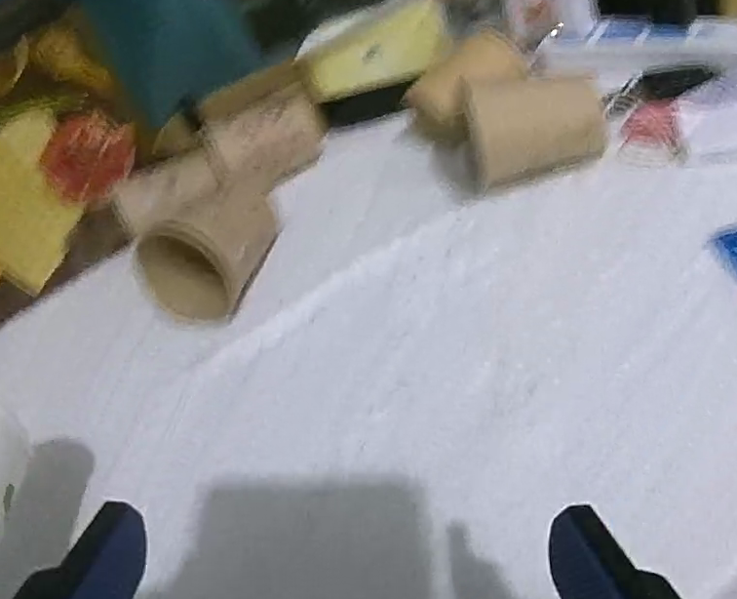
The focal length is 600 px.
Point (411, 382): less than 5 inches from camera? Reply YES or NO.
Answer: NO
Which one is more in the foreground, point (204, 336) or point (33, 128)?
Answer: It's point (204, 336).
Camera-to-point (366, 439) range?
Answer: Roughly 10.2 inches.
the depth at point (234, 306)?
Answer: Around 14.2 inches.
depth of point (416, 252)
Answer: The camera is 13.8 inches from point (416, 252).
Between point (33, 128) and point (411, 382), what's the distance?
Answer: It's about 15.3 inches.
What depth would a depth sensor at the camera report for point (372, 507)?
Answer: Looks like 9.1 inches.
